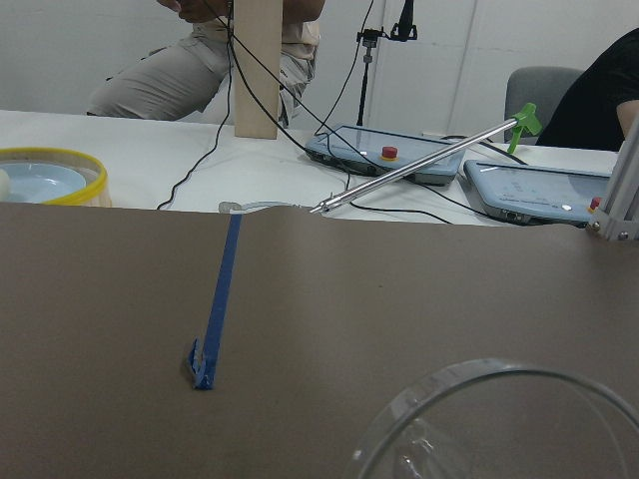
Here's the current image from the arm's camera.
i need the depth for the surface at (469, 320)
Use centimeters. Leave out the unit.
34.1
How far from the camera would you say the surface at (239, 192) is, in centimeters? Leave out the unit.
72.5
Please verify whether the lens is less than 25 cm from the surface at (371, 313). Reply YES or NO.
NO
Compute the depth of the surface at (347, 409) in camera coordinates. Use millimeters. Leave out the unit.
261
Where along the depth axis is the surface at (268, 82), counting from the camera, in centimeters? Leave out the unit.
83.8
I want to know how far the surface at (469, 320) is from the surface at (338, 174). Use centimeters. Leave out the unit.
51.5
